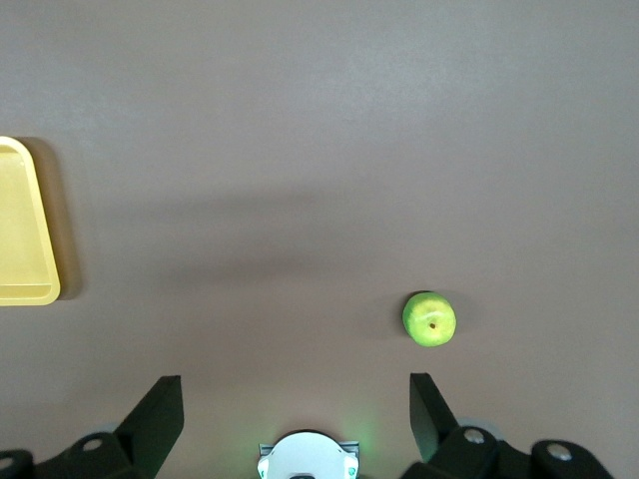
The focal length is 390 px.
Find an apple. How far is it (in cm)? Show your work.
Position in the image: (429, 314)
Endpoints: (416, 293), (441, 343)
Apparent span = sqrt((441 - 416)^2 + (343 - 293)^2) = 56 px
True span: about 8.3 cm
Distance = focal length * true span / apparent span = 390 * 8.3 / 56 = 57.8 cm
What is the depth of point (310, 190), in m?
0.587
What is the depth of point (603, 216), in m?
0.587
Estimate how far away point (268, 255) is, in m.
0.619
